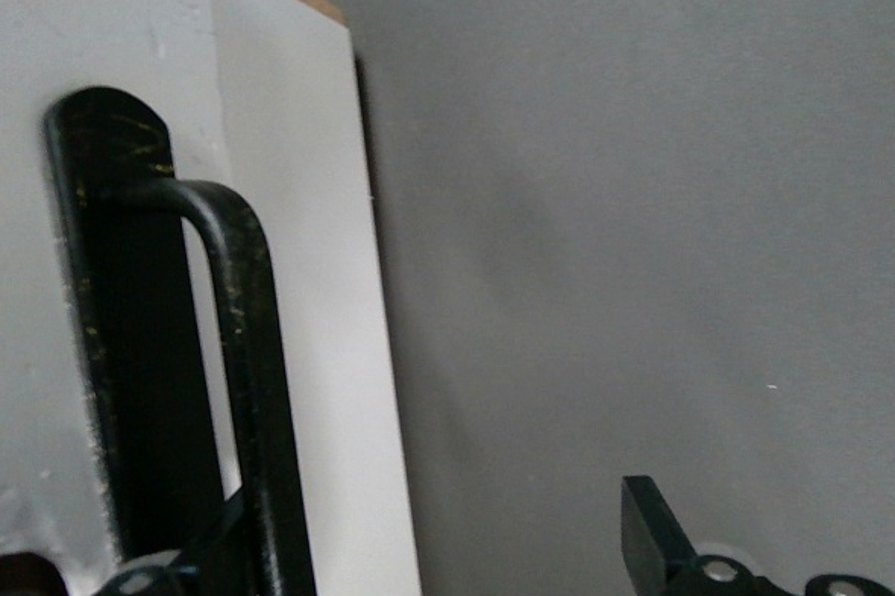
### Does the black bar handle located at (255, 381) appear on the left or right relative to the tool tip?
left

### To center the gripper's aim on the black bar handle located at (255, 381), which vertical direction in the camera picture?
up

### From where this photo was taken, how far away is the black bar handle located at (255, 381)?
113 mm

